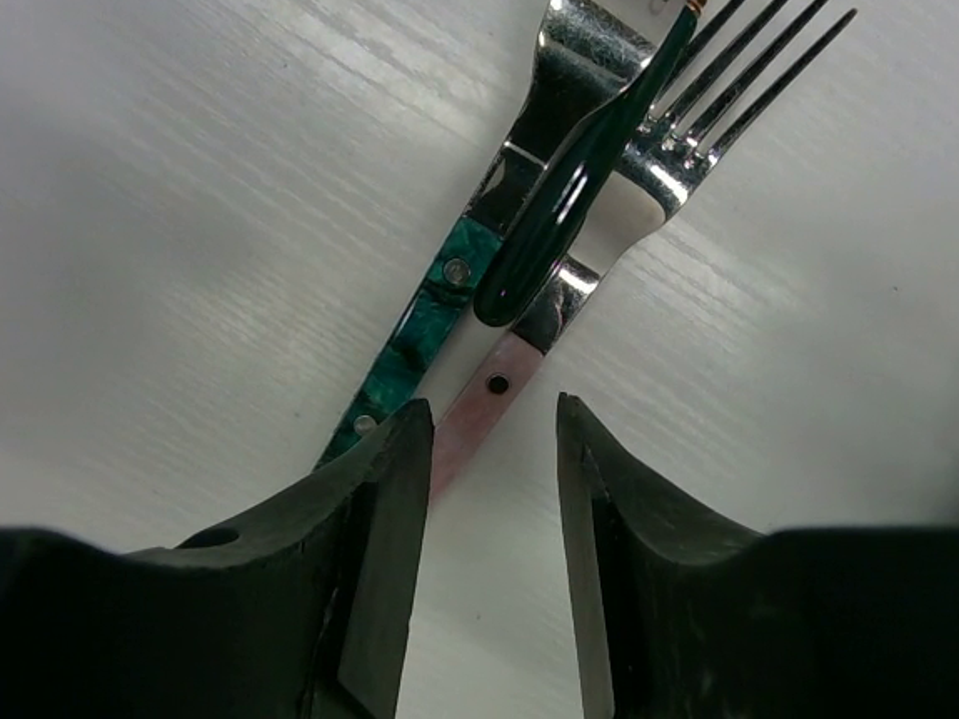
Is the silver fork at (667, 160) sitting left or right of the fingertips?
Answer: Looks like right.
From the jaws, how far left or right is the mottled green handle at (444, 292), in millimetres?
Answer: I'd say 12 mm left.
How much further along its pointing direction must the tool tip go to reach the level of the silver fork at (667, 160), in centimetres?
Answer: Estimated 5.0 cm.
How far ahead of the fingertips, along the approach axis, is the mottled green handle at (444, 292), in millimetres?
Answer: Still 26 mm.
